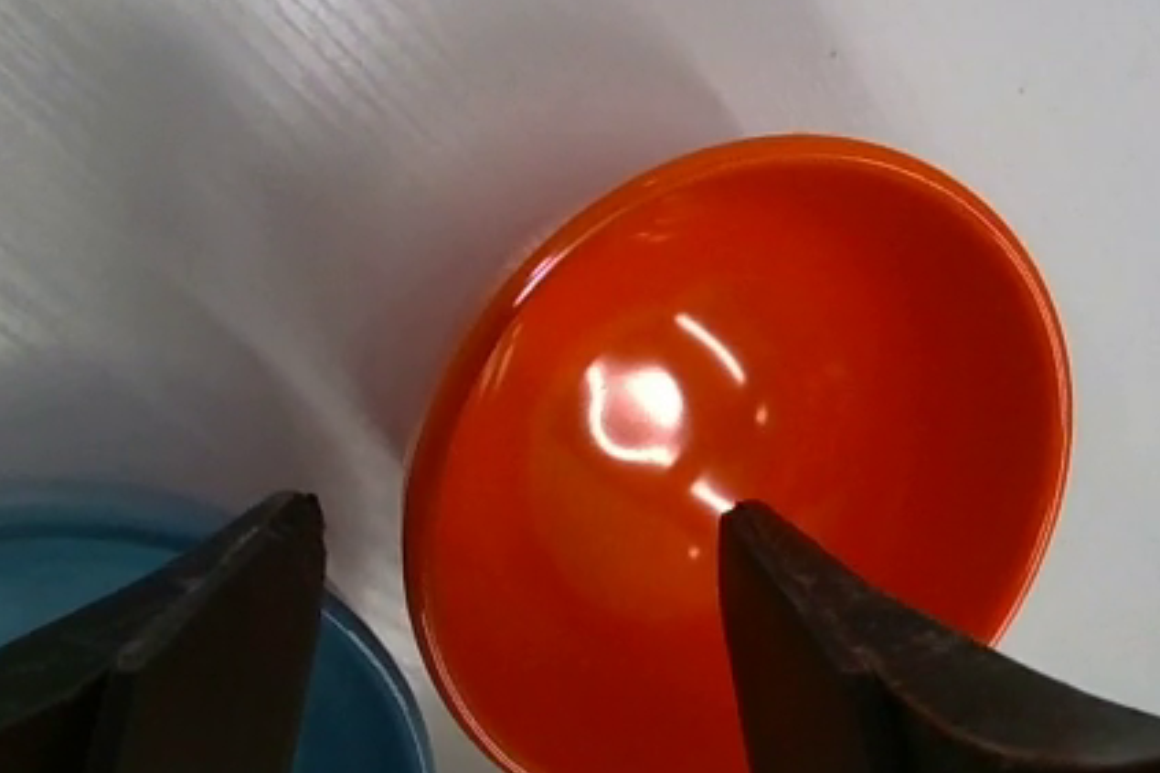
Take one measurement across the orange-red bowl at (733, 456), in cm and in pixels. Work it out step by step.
Real span ≈ 10.8 cm
Edges: (433, 677), (1029, 257)
Span in the image = √((1029 - 433)² + (677 - 257)²) = 729 px
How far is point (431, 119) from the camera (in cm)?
18.3
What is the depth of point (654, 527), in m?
0.201
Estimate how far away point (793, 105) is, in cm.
20.4
